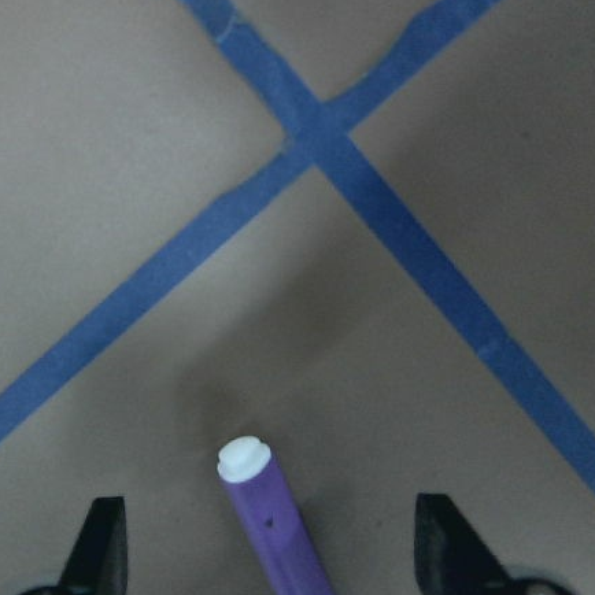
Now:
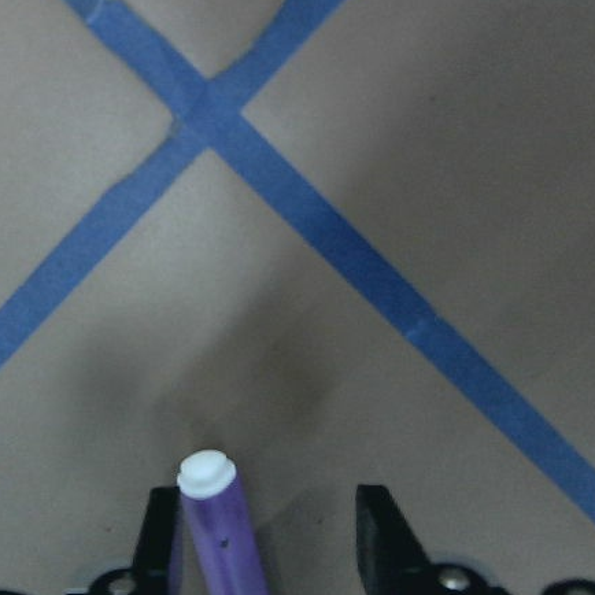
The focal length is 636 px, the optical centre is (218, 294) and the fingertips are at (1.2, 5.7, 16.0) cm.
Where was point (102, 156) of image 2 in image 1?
[214, 167]
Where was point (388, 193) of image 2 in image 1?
[477, 220]
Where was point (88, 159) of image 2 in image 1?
[201, 168]
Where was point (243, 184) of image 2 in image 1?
[342, 201]
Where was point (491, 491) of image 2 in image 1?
[542, 505]
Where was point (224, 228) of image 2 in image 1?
[319, 240]
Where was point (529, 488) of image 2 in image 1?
[578, 505]
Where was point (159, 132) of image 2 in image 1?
[271, 147]
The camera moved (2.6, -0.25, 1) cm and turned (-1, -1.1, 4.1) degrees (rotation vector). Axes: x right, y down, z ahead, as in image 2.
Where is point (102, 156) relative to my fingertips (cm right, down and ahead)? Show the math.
Same point in image 1: (214, 167)
Lens distortion: small
Corrected for the turn = (214, 167) rotated by (1, 1.1, -4.1) degrees = (217, 156)
Shift in x = 217 - 102 = 115 px
Pixels from centre = 217 - 218 = -1 px
Depth = (focal length × move right - pixels from centre × move ahead) / shift = (636 × 2.6 - (-1) × 1) / 115 = (1653.6 - (-1)) / 115 = 1654.6 / 115 = 14.4 cm
Right of the camera = (x - centre x) × depth / focal length = (102 - 218) × 14.4 / 636 = -2.6 cm
Down from the camera = (y - centre y) × depth / focal length = (156 - 294) × 14.4 / 636 = -3.1 cm
From the fingertips = (right, down, depth) - fingertips = (-2.6, -3.1, 14.4) - (1.2, 5.7, 16.0) = (-3.8, -8.8, -1.6) cm
Between the fingers? no
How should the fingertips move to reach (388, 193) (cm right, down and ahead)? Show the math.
Same point in image 1: (477, 220)
Lens distortion: small
Corrected for the turn = (477, 220) rotated by (1, 1.1, -4.1) degrees = (486, 189)
Shift in x = 486 - 388 = 98 px
Pixels from centre = 486 - 218 = 268 px
Depth = (focal length × move right - pixels from centre × move ahead) / shift = (636 × 2.6 - 268 × 1) / 98 = (1653.6 - 268) / 98 = 1385.6 / 98 = 14.1 cm
Right of the camera = (x - centre x) × depth / focal length = (388 - 218) × 14.1 / 636 = 3.8 cm
Down from the camera = (y - centre y) × depth / focal length = (193 - 294) × 14.1 / 636 = -2.2 cm
From the fingertips = (right, down, depth) - fingertips = (3.8, -2.2, 14.1) - (1.2, 5.7, 16.0) = (2.6, -7.9, -1.9) cm
Between the fingers? no
